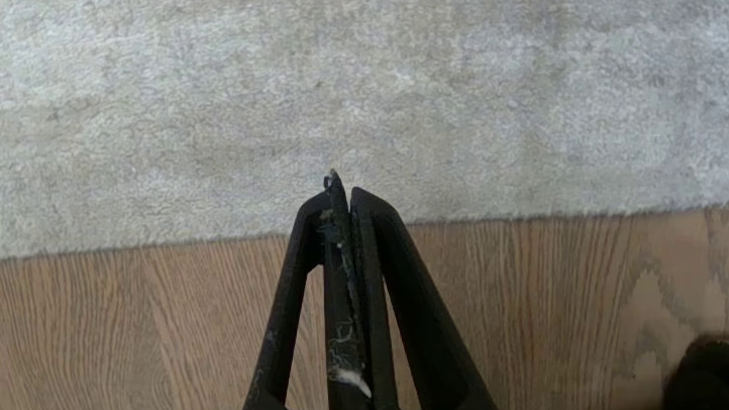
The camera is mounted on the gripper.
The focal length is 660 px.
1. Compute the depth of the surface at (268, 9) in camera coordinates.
Roughly 442 millimetres.
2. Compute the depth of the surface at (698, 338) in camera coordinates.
Roughly 572 millimetres.
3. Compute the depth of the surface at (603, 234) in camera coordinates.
Roughly 533 millimetres.
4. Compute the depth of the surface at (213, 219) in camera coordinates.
Roughly 491 millimetres.
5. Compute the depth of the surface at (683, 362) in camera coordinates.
Roughly 579 millimetres.
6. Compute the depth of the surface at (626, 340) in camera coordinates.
Roughly 568 millimetres.
